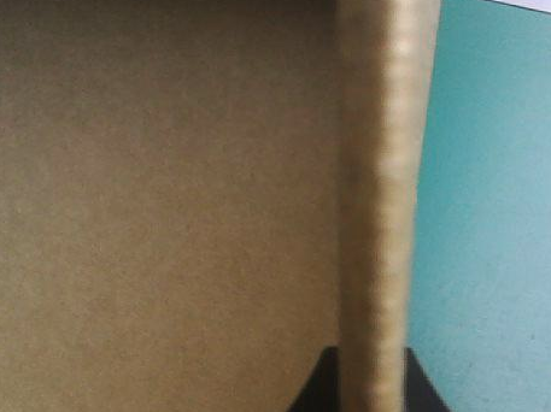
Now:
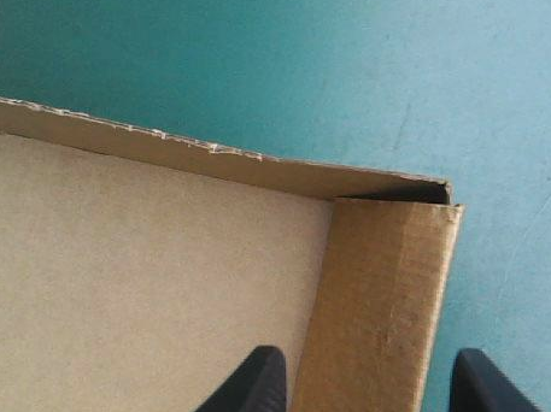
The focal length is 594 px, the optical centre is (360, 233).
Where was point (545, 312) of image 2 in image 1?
out of view
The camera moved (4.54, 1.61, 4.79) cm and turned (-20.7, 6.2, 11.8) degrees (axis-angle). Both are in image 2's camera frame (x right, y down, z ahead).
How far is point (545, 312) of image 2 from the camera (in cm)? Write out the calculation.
Match in image 1: out of view, so can't triangulate
Depth ≈ 29.8 cm
